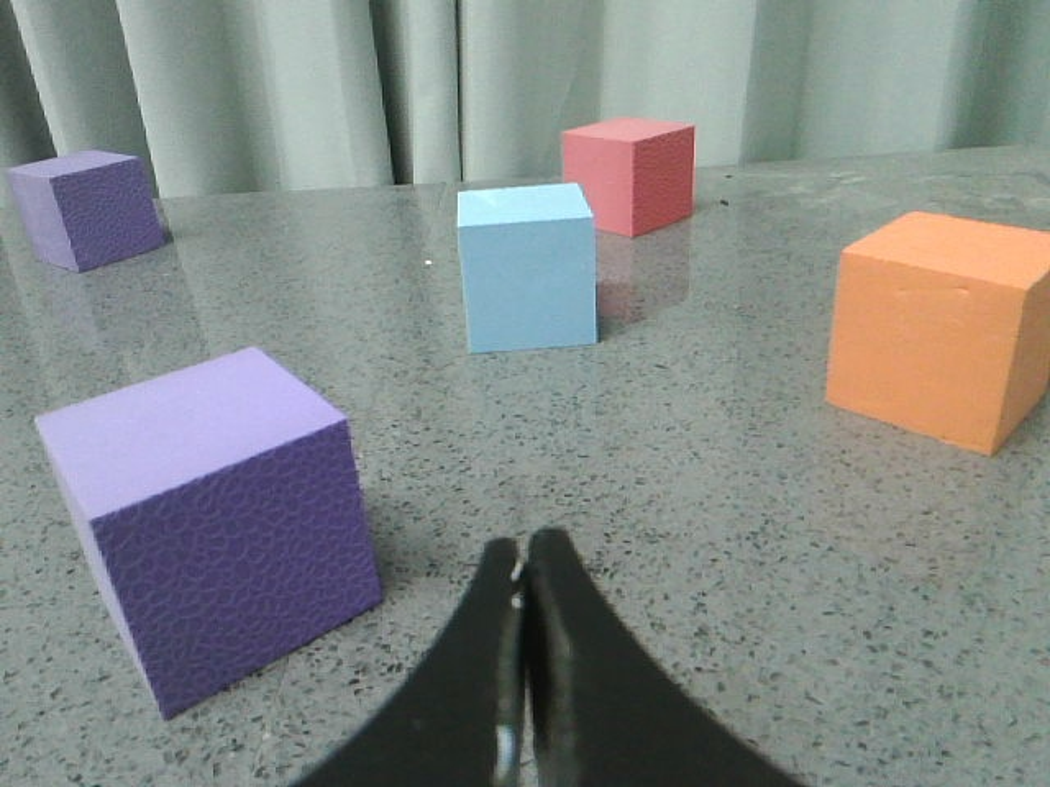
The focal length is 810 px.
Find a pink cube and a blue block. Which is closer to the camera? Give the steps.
Pink cube: at (632, 163), depth: about 49.2 cm
Blue block: at (527, 236), depth: about 35.2 cm
Comparison: 35.2 < 49.2
Answer: blue block
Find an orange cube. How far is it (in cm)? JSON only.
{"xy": [939, 353], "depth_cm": 27.4}
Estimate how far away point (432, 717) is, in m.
0.071
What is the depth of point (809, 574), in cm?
23.0
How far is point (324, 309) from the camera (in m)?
0.435
